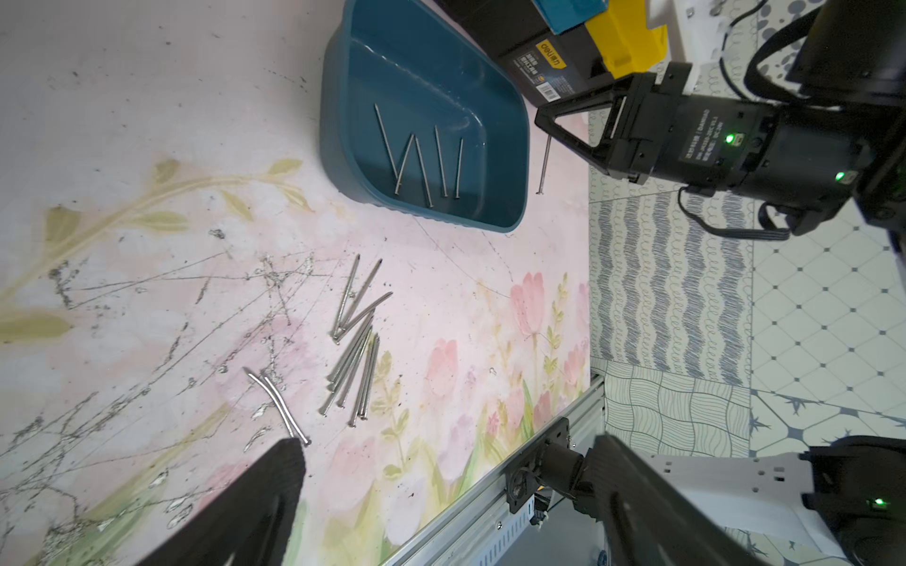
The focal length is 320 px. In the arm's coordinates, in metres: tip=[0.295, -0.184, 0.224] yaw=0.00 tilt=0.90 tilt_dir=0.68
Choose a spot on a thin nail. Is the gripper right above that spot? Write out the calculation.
Thin nail: at (416, 140)
Spot straight below the gripper: (255, 356)
Error right in the image ≈ 0.146 m
Error up in the image ≈ 0.200 m
Image right, in the arm's axes = (cos(yaw), sin(yaw)) = (cos(0.00), sin(0.00)) = (1.000, 0.000)
Image up, in the arm's axes = (-sin(yaw), cos(yaw)) = (0.000, 1.000)
Move = error right · image right + error up · image up = 0.146 · (1.000, 0.000) + 0.200 · (0.000, 1.000) = (0.146, 0.200) m
Target = tip + move = (0.295, -0.184) + (0.146, 0.200) = (0.441, 0.016) m
Length of the move = √(0.146² + 0.200²) = 0.248 m
Lined up (within 0.02 m)? 0.248 ≥ 0.02, so no
